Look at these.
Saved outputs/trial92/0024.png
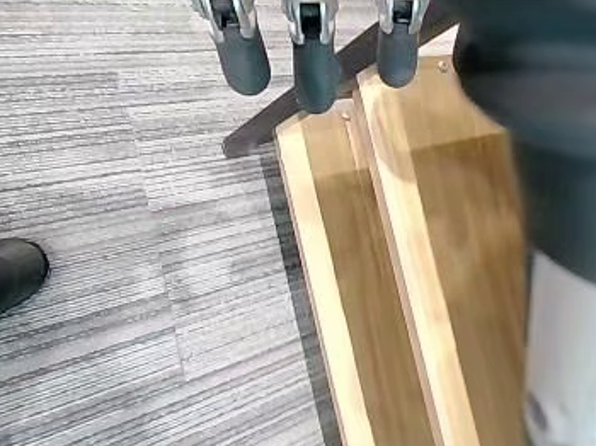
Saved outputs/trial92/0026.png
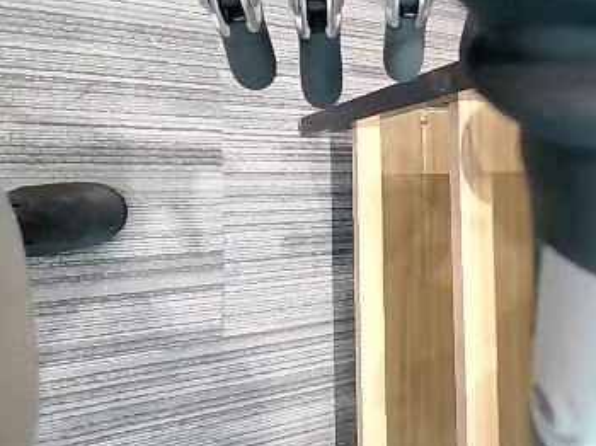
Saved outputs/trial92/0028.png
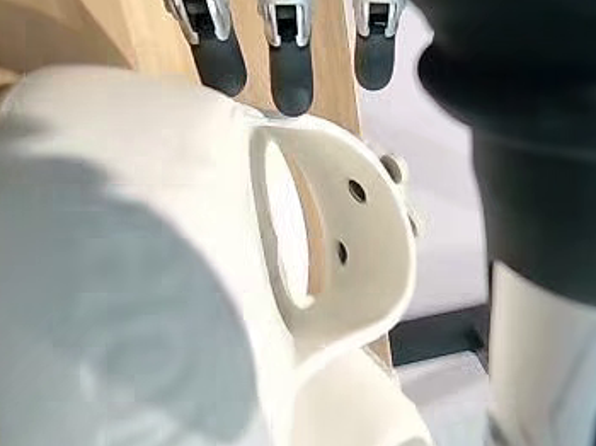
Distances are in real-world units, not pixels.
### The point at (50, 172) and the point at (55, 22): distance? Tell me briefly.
Around 0.044 meters.

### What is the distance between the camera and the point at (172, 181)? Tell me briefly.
The depth is 0.100 meters.

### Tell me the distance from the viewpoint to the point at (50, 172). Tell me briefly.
Roughly 0.088 meters.

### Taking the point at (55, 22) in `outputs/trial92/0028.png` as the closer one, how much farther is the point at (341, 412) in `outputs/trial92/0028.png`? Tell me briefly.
It's 0.083 meters deeper.

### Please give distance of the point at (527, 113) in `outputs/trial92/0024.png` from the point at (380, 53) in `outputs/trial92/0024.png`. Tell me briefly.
They're about 0.130 meters apart.

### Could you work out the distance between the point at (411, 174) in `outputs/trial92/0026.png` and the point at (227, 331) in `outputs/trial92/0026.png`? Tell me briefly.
About 0.278 meters.

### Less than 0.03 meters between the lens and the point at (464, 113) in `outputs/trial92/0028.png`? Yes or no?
no

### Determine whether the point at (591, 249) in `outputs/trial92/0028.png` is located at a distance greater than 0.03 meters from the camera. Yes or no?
yes

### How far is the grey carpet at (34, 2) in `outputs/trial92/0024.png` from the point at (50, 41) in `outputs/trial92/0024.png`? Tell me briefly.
Somewhere around 0.044 meters.

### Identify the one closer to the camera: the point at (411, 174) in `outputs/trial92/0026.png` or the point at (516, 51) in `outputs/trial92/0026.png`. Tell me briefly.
Looks like the point at (516, 51) in `outputs/trial92/0026.png`.

